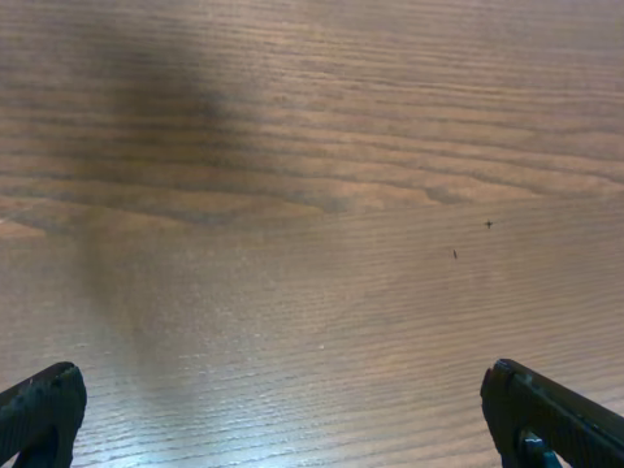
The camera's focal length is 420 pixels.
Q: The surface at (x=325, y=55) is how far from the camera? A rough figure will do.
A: approx. 30 centimeters
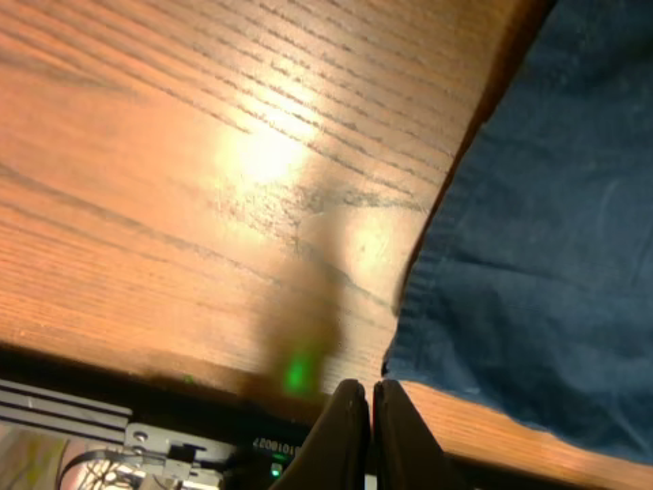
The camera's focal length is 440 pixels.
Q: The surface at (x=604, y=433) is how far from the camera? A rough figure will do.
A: approx. 27 centimeters
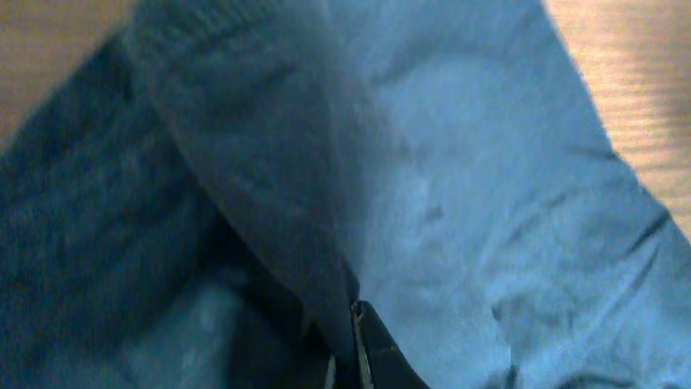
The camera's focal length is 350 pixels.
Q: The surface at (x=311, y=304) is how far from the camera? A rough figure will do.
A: approx. 13 centimeters
